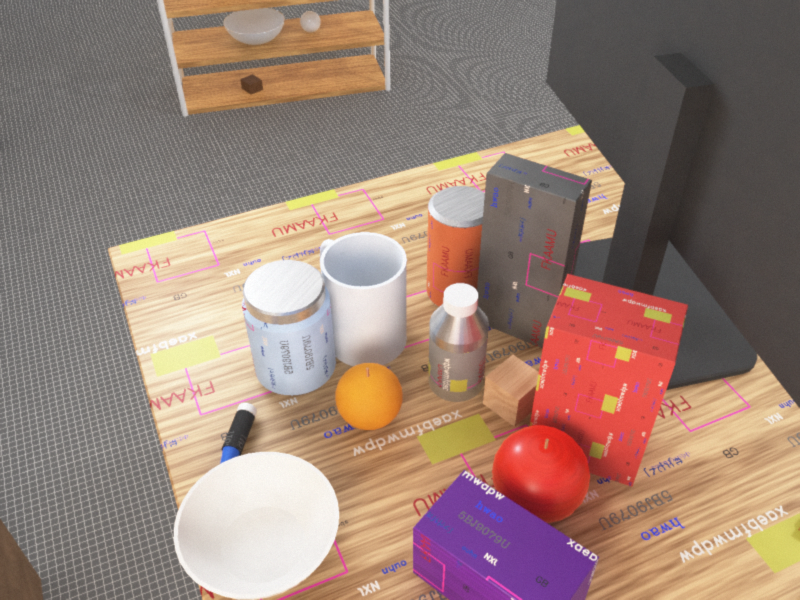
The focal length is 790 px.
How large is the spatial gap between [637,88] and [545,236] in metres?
0.18

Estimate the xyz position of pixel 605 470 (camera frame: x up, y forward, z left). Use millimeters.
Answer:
(-148, 686, -178)

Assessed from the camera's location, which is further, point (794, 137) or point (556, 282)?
point (556, 282)

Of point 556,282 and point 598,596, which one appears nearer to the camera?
point 598,596

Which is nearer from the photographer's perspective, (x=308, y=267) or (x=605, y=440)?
(x=605, y=440)

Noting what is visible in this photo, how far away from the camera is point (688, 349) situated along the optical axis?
0.79 metres

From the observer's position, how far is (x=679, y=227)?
72.3 cm

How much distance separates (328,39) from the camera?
231.0cm

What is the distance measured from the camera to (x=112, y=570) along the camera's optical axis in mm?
1294

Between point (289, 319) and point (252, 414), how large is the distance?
105 mm

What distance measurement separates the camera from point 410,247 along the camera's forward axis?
0.92 m

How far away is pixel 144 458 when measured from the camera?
145.2 centimetres

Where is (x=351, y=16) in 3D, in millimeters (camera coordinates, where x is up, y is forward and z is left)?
(866, 2421, 148)

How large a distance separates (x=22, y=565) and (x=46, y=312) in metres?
0.68

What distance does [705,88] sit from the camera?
0.63 meters

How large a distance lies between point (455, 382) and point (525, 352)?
0.336 feet

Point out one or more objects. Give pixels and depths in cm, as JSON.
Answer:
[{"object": "jar", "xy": [289, 327], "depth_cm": 69.8}, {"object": "cube", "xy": [511, 390], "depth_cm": 71.6}]

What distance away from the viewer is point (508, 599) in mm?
549
